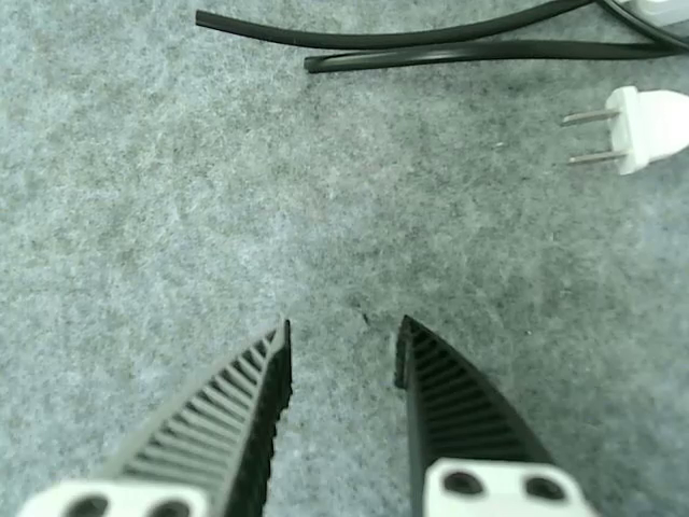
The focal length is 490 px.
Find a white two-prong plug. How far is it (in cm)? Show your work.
Location: (647, 121)
Endpoints: (626, 86), (626, 173)
Span in the image = 173 − 86 = 87 px
True span ≈ 2.5 cm
Distance = focal length × true span / span in the image = 490 × 2.5 / 87 = 14.1 cm
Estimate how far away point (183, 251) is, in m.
0.17
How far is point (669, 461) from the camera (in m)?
0.14
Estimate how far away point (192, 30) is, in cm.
17.8
